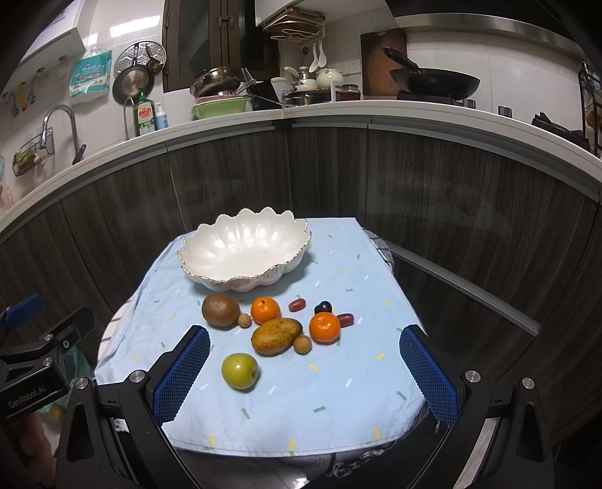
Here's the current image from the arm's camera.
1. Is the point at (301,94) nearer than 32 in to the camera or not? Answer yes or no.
No
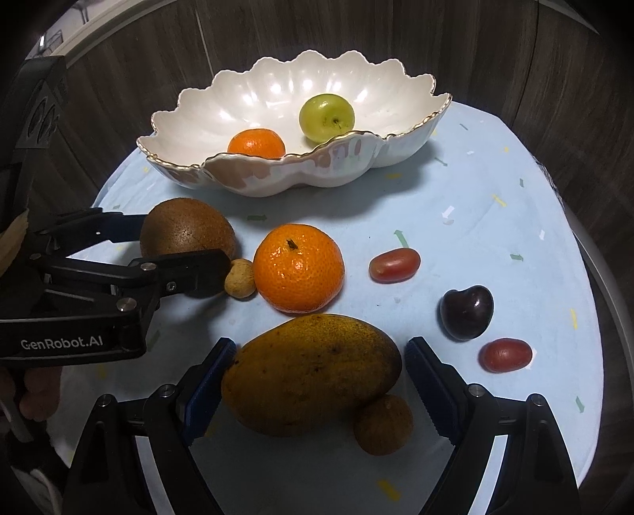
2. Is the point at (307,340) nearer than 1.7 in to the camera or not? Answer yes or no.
No
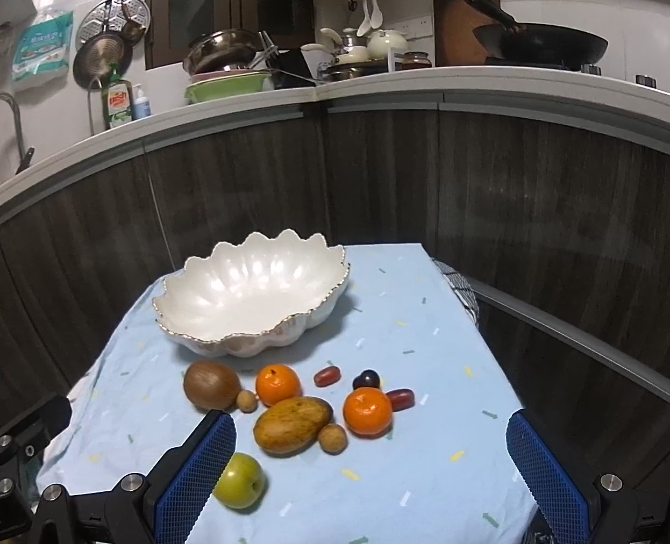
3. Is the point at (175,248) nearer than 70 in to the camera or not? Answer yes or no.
Yes
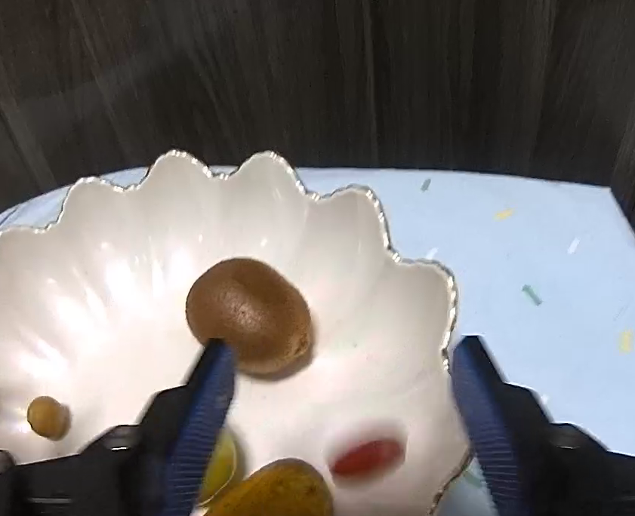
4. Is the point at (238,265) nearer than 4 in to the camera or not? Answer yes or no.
No
